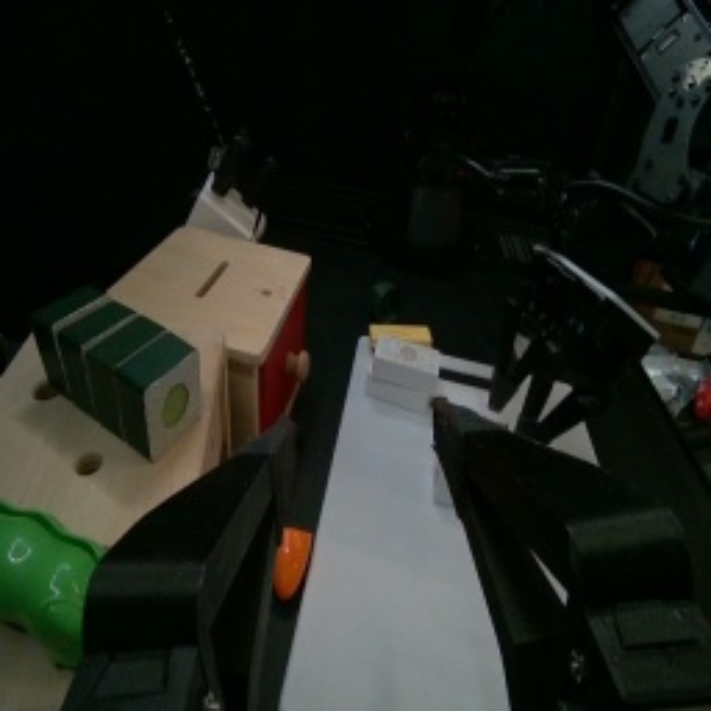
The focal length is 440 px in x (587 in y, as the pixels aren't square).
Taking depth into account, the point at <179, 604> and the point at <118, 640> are 10 mm apart.
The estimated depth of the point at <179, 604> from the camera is 61 mm.
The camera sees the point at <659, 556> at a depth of 62 mm.
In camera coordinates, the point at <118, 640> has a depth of 61 mm.
